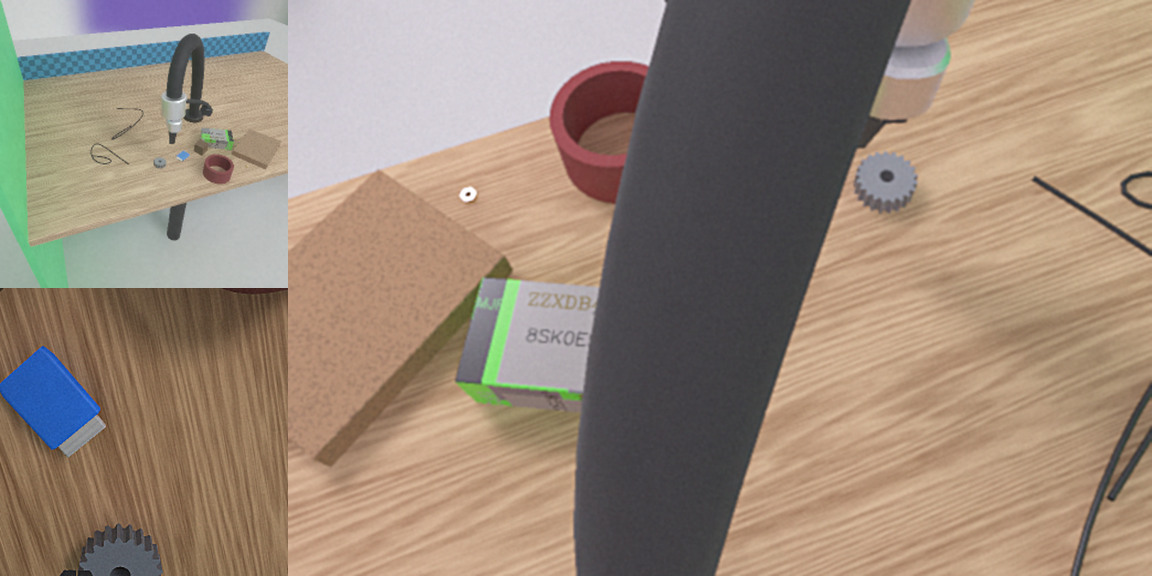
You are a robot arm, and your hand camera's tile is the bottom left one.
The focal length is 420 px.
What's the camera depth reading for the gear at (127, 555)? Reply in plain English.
Estimated at 213 mm.
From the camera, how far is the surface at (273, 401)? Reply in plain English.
I'd estimate 213 mm.
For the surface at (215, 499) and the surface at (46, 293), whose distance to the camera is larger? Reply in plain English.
It's the surface at (215, 499).
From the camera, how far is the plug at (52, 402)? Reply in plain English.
The camera is 198 mm from the plug at (52, 402).
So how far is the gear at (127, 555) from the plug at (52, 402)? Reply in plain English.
It's about 87 mm.
